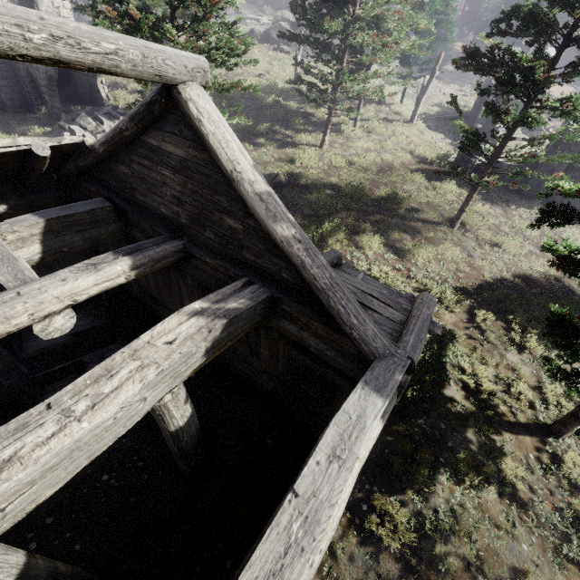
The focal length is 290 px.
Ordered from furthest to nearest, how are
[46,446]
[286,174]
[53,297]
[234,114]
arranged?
[234,114] → [286,174] → [53,297] → [46,446]

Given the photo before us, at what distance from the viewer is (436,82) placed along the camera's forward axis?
135 ft

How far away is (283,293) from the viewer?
4734mm

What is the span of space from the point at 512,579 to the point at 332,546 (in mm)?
3441

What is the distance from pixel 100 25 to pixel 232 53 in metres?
3.85

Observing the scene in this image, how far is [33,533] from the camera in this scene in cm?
556

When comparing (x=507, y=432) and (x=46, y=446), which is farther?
(x=507, y=432)

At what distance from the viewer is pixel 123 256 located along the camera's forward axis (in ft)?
16.4

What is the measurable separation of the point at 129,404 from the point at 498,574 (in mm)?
7500

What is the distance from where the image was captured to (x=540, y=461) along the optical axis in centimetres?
740

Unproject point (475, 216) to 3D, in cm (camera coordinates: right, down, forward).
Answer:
(1049, -418, 1642)

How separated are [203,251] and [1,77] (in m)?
26.4

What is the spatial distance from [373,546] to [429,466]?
2077 millimetres

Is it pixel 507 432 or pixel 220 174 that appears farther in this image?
pixel 507 432

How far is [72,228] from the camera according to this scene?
5.79 metres

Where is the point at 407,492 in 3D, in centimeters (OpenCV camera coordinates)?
(261, 451, 646)

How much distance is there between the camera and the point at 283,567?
7.21ft

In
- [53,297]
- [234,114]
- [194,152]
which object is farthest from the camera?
[234,114]

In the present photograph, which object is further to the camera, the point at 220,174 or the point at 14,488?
the point at 220,174

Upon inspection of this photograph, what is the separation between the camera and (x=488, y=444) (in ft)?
23.9

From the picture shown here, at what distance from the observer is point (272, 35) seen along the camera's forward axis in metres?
39.1

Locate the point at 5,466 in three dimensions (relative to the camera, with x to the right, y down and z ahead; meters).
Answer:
(-2.44, 1.51, 2.49)

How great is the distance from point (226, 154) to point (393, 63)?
53.0m
